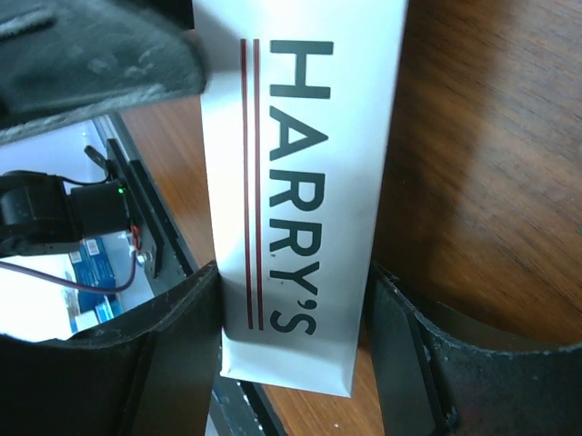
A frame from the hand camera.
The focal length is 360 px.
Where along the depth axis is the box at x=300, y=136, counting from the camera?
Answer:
That's 3.9 inches.
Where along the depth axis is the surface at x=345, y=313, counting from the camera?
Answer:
That's 4.8 inches.
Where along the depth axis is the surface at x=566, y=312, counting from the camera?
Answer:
That's 3.7 inches.
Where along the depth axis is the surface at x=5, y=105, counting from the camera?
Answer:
That's 3.8 inches.
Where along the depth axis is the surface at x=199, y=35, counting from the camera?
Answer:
That's 3.6 inches.
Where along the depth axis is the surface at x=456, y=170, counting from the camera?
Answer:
That's 4.4 inches.
